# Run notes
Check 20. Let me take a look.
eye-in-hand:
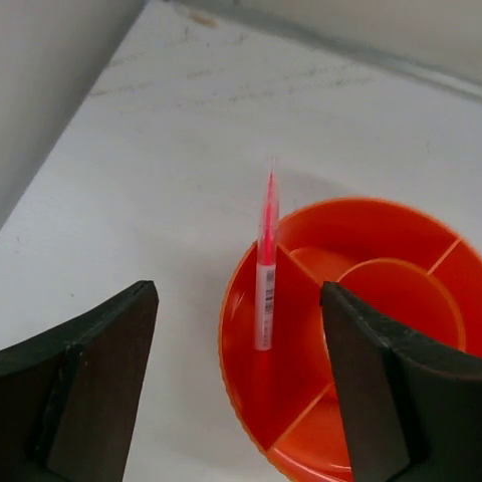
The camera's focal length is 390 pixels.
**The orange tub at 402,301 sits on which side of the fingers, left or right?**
Right

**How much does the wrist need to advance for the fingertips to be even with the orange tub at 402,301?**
0.5 inches

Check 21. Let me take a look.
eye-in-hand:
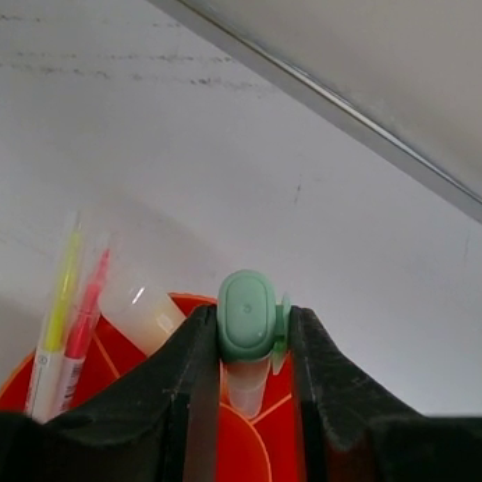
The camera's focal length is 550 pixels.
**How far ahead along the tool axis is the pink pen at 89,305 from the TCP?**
1.1 inches

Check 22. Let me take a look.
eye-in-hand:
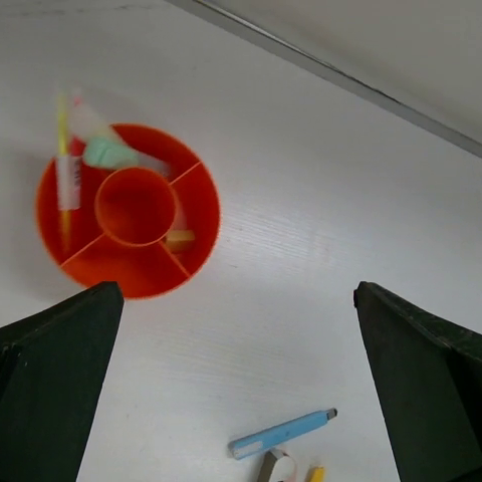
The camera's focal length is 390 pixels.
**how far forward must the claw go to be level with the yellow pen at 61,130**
6.6 inches

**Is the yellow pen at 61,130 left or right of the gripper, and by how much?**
Left 5.4 inches

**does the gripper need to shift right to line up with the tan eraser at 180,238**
No

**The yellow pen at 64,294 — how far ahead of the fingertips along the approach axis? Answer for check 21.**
1.2 inches

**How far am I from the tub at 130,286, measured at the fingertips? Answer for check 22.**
8.5 inches

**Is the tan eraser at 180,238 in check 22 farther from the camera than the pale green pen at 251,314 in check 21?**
Yes

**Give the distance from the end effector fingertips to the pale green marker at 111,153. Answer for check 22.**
7.9 inches

